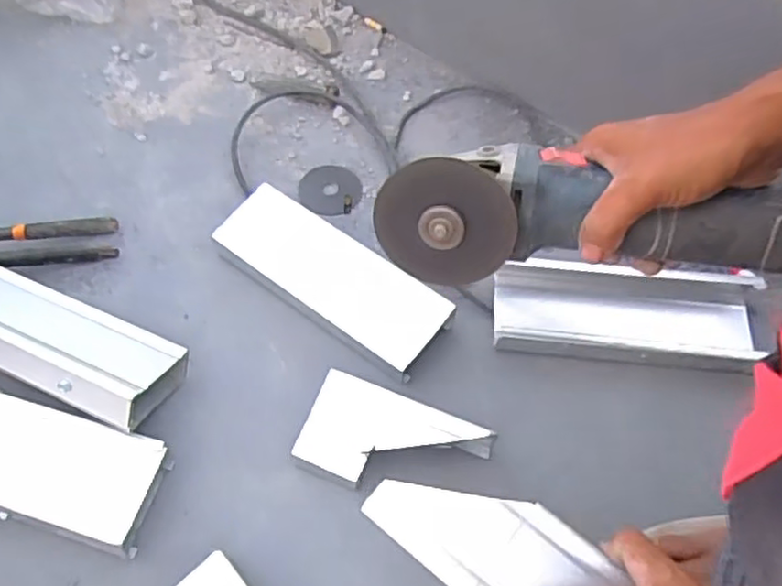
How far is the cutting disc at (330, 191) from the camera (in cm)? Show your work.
Edge pixels: (297, 191), (362, 191)
Real span ≈ 6.6 cm
Apparent span = 362 − 297 = 65 px
Focal length ≈ 670 px
Distance from the camera = focal length × real span ÷ apparent span = 670 × 6.6 ÷ 65 = 68.0 cm
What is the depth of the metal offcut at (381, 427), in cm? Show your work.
Edge pixels: (320, 389), (488, 457)
Real span ≈ 13.9 cm
Apparent span = √((488 − 320)² + (457 − 389)²) = 181 px
Distance from the camera = focal length × real span ÷ apparent span = 670 × 13.9 ÷ 181 = 51.5 cm
